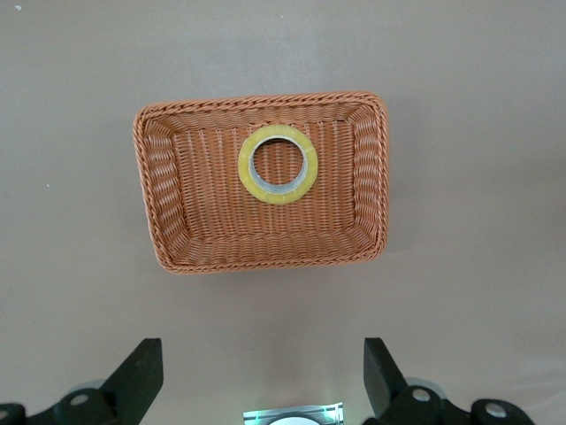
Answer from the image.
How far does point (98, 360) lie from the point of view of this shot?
roughly 61.6 cm
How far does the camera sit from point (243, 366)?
roughly 63.0 cm
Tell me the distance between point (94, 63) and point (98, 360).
roughly 50.2 cm
